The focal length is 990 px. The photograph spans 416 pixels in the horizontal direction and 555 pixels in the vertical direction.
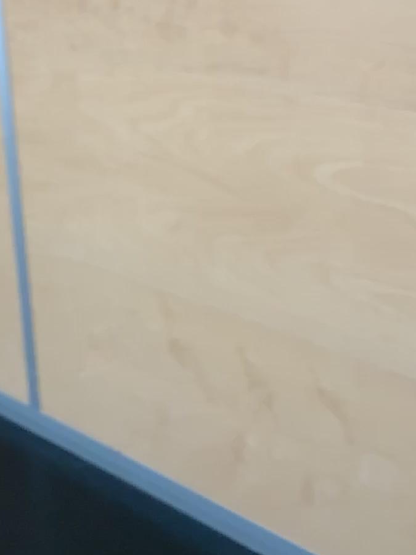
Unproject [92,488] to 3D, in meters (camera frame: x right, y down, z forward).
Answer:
(-0.28, 0.50, 2.45)

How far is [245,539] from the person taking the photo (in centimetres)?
223

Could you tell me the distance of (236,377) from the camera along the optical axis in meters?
2.07

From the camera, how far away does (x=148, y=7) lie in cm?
184

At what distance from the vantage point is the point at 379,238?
5.69 ft

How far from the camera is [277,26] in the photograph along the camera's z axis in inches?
66.4

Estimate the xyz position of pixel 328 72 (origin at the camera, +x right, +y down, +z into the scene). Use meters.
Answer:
(0.21, -0.35, 1.67)

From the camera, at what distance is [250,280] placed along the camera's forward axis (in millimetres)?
1948

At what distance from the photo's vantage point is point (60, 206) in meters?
2.20

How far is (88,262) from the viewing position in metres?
2.22

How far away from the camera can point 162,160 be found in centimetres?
196
